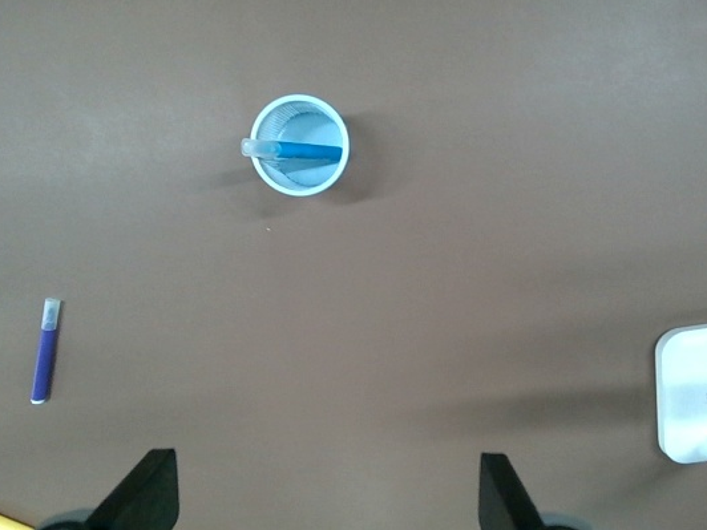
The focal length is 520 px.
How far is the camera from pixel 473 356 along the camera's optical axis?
595 mm

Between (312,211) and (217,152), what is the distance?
0.123 metres

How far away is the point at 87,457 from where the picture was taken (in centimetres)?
63.7

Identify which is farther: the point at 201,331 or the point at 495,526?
the point at 201,331

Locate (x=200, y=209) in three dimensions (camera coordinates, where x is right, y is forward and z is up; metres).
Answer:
(-0.171, 0.581, 0.062)

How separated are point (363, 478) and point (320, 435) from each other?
0.255 feet

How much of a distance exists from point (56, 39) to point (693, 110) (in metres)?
0.684

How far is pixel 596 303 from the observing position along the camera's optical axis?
1.899 ft

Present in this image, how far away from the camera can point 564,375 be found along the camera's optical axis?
594mm

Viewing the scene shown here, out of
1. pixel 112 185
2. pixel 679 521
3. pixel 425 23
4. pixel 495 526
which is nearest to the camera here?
pixel 495 526

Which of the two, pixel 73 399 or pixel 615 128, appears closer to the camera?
pixel 615 128

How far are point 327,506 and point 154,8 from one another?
1.982 ft

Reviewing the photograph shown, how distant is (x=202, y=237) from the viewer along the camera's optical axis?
586 mm

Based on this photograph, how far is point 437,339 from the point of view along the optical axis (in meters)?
0.593

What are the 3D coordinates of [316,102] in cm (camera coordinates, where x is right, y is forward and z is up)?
(-3.3, 46.9, 14.6)

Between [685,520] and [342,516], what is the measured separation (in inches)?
16.87

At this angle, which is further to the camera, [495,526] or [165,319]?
[165,319]

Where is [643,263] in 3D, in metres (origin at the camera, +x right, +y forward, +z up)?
(0.328, 0.569, 0.001)

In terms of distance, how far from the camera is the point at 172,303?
600 mm

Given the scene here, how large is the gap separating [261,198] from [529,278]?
0.315m

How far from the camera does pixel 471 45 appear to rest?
1.771 ft

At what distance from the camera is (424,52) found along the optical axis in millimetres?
543

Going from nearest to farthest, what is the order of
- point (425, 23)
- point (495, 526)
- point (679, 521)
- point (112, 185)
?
point (495, 526)
point (425, 23)
point (112, 185)
point (679, 521)
